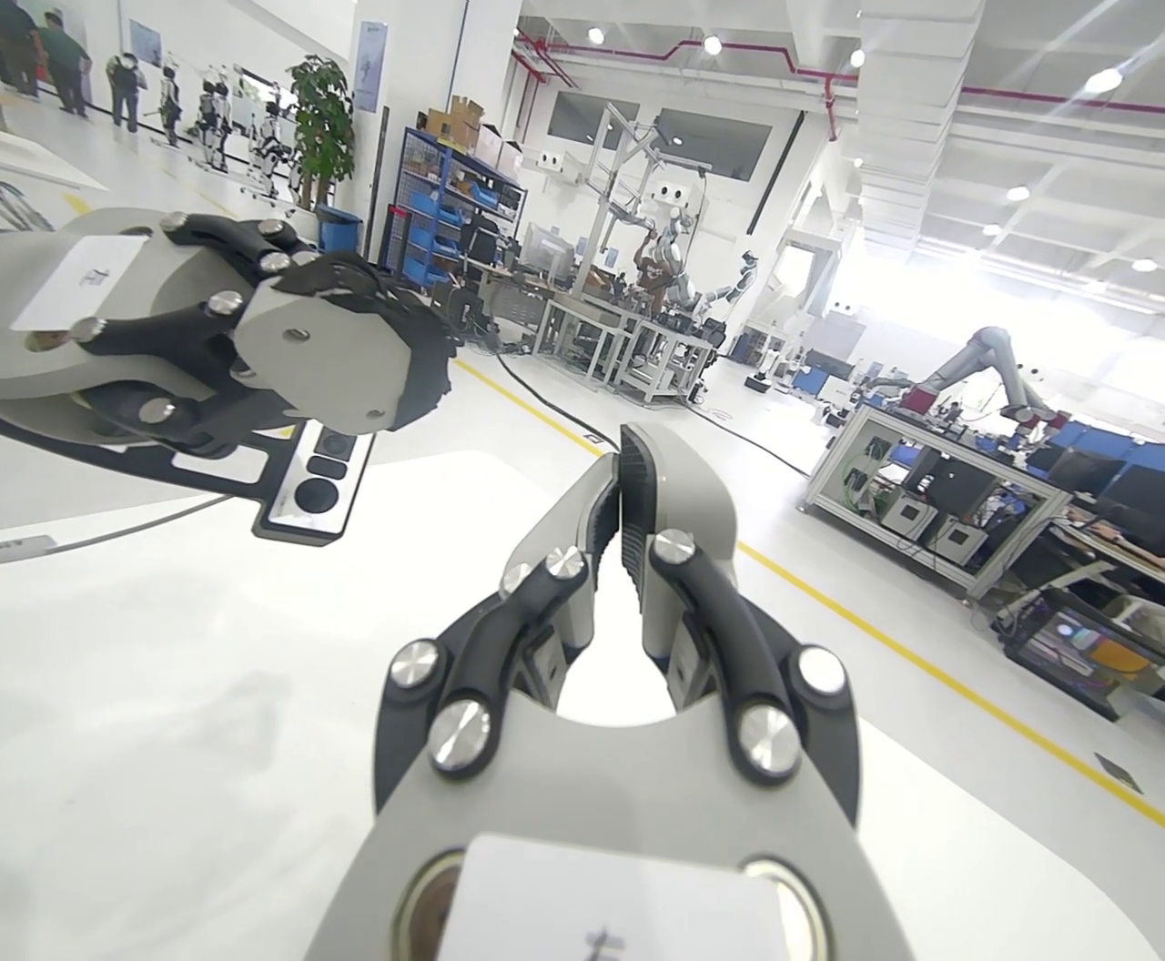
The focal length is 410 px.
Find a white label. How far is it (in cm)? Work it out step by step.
Position in the image: (528, 899)
Endpoints: (454, 897), (778, 897)
Span in the image = 778 - 454 = 324 px
Physical span ~ 3.5 cm
Distance from the camera = focal length * physical span / span in the image = 410 * 3.5 / 324 = 4.4 cm
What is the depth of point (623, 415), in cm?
366.6
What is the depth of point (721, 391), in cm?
606.3
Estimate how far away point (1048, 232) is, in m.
5.113
